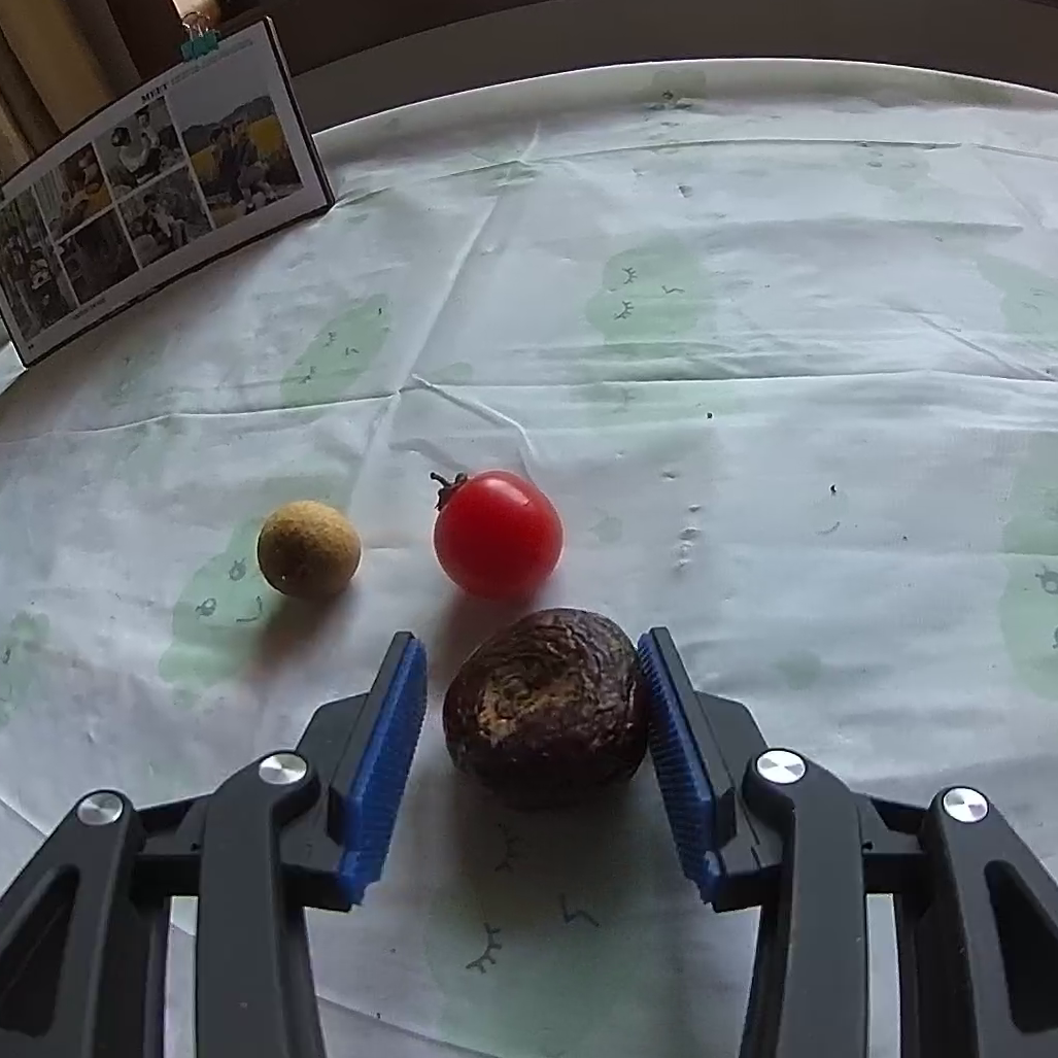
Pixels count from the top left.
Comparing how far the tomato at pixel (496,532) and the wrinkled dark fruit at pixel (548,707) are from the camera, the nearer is the wrinkled dark fruit.
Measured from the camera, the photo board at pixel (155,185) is 34.1 centimetres away.
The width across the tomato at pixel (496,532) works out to 3.0 centimetres.
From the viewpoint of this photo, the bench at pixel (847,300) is 19.0 centimetres away.
